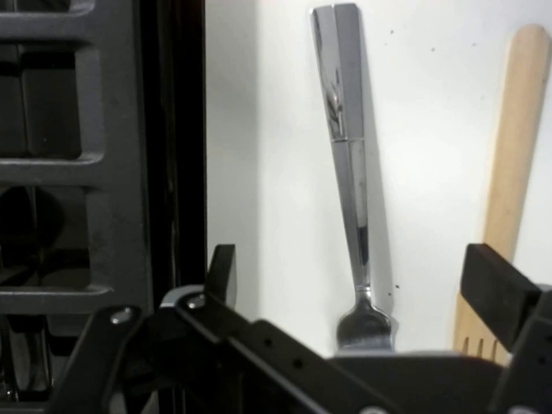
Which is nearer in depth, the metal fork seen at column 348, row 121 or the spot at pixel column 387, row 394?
spot at pixel column 387, row 394
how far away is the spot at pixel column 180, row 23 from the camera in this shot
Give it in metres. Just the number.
0.179
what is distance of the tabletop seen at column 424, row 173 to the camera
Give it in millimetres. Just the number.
189
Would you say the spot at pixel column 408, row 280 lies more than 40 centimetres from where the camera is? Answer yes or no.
No
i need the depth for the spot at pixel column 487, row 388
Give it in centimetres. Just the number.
8.5
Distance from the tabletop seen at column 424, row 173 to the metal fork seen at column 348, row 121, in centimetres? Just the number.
4.1
